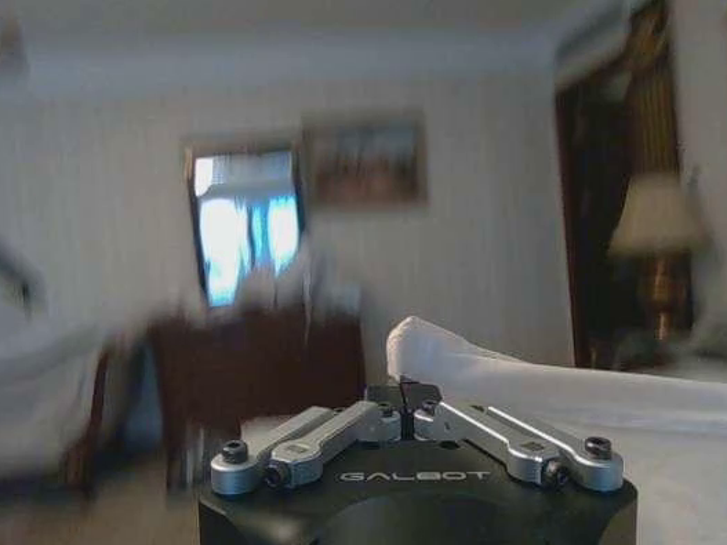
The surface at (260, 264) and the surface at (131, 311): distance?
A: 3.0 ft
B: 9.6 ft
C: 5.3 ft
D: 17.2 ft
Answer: A
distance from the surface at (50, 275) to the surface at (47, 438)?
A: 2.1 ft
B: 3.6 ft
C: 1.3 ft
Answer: B
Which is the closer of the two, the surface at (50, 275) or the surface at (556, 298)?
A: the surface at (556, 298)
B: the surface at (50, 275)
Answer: B
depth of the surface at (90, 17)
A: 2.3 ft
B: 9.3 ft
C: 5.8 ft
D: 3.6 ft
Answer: B
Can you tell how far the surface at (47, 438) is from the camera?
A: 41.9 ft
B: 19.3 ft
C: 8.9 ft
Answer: C
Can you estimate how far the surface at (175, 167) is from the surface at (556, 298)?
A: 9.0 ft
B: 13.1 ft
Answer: A
